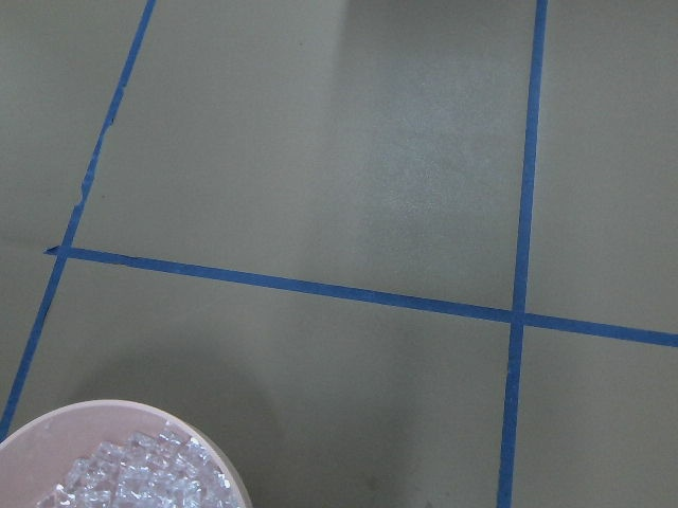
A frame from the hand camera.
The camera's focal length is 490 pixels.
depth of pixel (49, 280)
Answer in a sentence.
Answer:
It's roughly 0.441 m from the lens.
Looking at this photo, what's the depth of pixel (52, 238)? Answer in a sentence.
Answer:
I'd estimate 0.453 m.
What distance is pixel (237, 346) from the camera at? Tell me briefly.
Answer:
0.407 m.
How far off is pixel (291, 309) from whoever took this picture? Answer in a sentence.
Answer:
It's about 0.412 m away.
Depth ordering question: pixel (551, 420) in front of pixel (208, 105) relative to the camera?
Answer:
yes
